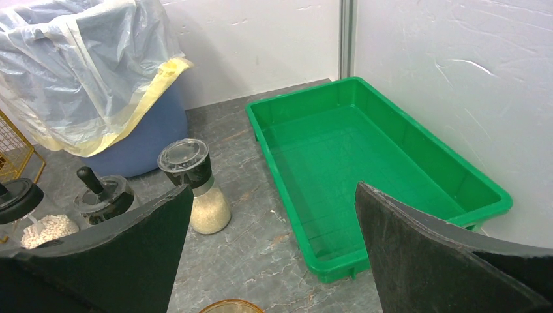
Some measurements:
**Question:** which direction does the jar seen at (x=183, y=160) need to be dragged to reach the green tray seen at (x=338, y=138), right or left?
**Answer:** Right

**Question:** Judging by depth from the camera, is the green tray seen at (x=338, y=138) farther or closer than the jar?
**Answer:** Farther

